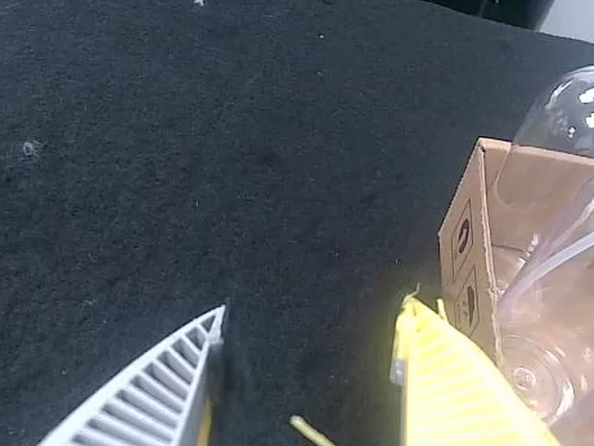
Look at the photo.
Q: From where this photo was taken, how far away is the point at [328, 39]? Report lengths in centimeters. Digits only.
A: 36.8
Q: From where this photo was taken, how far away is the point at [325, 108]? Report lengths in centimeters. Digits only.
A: 31.7
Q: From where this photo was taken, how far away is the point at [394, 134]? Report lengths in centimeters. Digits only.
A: 30.9
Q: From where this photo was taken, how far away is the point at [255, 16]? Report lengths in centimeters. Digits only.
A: 37.6
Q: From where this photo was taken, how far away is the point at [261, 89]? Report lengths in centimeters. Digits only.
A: 32.2
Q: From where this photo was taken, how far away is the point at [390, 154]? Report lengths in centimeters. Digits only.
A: 29.6
